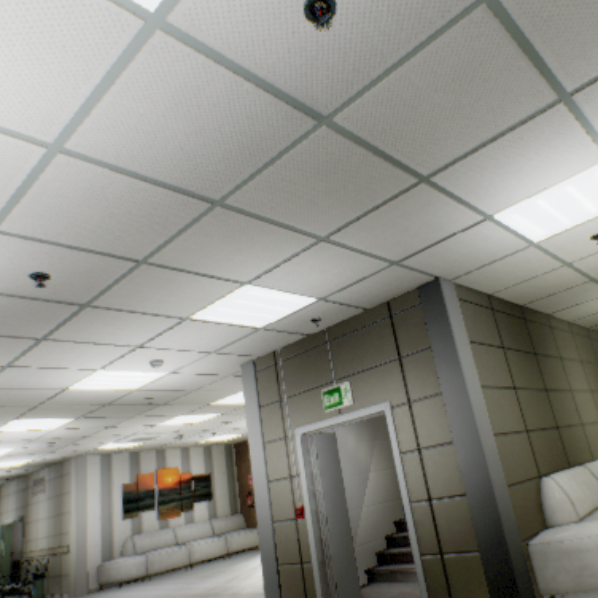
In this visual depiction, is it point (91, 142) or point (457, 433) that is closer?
point (91, 142)

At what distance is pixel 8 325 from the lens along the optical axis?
195 inches

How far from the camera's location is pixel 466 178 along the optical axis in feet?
11.6

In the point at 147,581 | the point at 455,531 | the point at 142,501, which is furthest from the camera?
the point at 142,501

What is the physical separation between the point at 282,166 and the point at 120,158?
35.8 inches

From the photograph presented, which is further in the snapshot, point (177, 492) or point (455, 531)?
point (177, 492)

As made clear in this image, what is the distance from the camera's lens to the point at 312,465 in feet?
21.0

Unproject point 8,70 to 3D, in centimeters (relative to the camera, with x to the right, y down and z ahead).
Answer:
(-121, -97, 231)

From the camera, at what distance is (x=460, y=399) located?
492cm

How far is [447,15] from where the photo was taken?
223 cm

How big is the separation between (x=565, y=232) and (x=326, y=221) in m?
2.48

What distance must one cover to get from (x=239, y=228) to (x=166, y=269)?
851 millimetres

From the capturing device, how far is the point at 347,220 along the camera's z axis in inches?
153

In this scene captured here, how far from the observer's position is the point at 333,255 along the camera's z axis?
445 cm

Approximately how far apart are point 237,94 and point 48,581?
15.5 m

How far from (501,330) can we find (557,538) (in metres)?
2.41

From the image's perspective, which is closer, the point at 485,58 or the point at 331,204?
the point at 485,58

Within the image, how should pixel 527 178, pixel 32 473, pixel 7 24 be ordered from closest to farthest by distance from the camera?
pixel 7 24 → pixel 527 178 → pixel 32 473

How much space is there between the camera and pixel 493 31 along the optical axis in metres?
2.34

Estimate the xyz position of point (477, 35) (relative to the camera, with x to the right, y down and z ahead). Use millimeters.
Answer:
(863, -1256, 2355)

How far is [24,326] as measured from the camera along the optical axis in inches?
199

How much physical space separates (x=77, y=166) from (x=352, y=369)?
394cm

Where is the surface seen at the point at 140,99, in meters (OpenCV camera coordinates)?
(-0.74, -0.95, 2.53)
